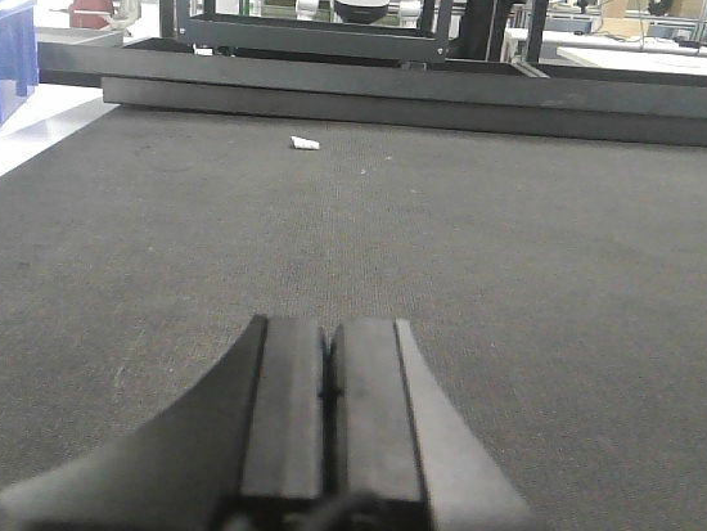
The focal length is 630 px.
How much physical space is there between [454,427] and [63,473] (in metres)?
0.05

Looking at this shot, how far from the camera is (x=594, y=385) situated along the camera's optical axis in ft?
1.24

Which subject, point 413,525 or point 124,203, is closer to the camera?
point 413,525

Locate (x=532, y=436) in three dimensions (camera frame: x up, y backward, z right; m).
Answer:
(-0.085, -0.331, 0.089)

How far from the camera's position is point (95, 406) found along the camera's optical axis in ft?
1.04

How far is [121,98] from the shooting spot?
897mm

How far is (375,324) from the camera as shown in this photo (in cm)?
11.3

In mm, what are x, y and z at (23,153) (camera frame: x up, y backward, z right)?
(129, -710, -380)

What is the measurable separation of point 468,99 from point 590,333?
543mm

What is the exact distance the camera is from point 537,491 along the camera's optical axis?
298mm

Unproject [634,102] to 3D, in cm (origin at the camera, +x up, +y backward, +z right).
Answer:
(22.8, -90.0, 38.9)

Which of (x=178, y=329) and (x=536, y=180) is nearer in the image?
(x=178, y=329)

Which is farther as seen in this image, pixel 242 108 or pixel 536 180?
pixel 242 108

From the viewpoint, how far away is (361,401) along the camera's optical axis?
0.301 feet

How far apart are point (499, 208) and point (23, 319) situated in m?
0.44

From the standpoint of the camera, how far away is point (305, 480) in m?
0.07

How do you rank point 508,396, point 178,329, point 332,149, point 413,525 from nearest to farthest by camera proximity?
point 413,525 < point 508,396 < point 178,329 < point 332,149

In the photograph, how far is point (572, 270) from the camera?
1.704ft

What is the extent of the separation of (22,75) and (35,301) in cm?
58.5

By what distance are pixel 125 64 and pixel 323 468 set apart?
916mm

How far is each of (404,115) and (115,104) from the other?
0.44m

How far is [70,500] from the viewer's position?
6.4 centimetres

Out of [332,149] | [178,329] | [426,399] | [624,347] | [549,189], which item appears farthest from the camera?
[332,149]
